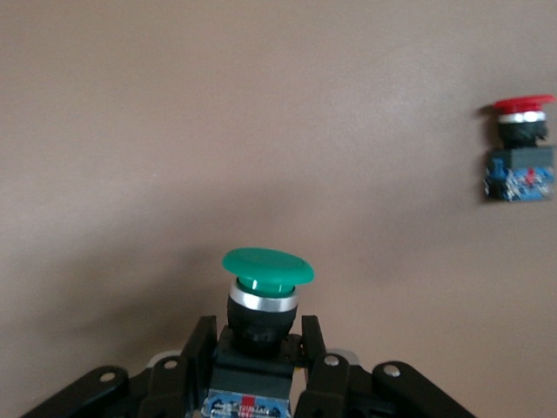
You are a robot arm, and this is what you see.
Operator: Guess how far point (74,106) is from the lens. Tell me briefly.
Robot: The camera is 0.275 m from point (74,106).
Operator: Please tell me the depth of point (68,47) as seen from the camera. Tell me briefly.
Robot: Roughly 0.268 m from the viewpoint.
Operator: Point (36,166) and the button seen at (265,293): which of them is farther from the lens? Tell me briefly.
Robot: Farther: point (36,166)
